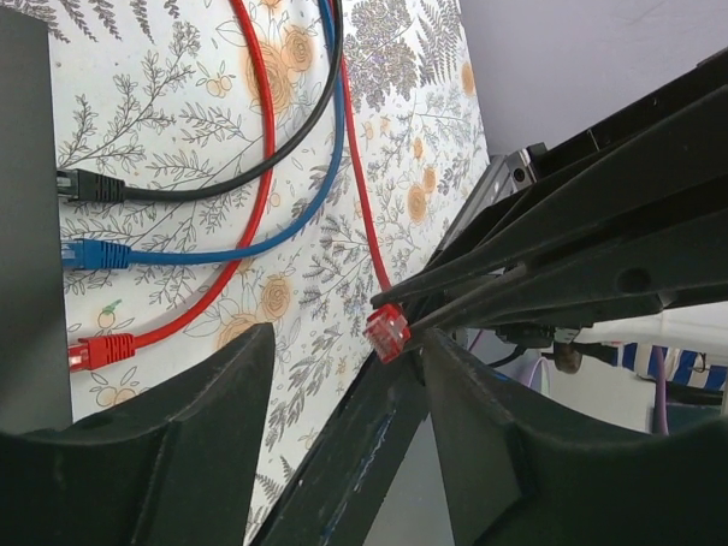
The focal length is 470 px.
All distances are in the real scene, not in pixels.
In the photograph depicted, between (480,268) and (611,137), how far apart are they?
0.065m

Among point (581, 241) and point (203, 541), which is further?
point (581, 241)

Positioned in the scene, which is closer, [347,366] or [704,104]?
[704,104]

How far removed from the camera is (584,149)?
18.1cm

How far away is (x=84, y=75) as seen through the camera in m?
0.206

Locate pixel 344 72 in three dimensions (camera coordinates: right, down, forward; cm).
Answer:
(-1.5, -15.5, 36.6)

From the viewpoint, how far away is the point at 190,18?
0.827 ft

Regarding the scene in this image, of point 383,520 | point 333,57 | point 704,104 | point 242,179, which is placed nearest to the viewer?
point 704,104

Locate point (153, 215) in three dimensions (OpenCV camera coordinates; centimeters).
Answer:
(-10.7, -2.9, 23.7)

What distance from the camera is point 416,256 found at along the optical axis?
0.486 metres

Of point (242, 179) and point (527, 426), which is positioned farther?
point (242, 179)

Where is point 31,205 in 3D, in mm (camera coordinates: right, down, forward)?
(-121, -25, 168)

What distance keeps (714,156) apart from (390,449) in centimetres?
38.5

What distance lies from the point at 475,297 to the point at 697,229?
65mm

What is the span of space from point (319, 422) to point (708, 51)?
1.911 ft

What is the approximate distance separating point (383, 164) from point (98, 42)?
0.842 ft

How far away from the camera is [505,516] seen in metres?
0.067

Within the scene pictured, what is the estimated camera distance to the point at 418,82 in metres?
0.480

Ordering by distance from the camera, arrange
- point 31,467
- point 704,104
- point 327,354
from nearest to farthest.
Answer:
point 31,467
point 704,104
point 327,354

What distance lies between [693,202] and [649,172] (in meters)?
0.016

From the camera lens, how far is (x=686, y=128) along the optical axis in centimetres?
13.0

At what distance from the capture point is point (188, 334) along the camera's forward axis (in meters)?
0.256

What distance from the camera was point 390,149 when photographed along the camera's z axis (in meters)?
0.437
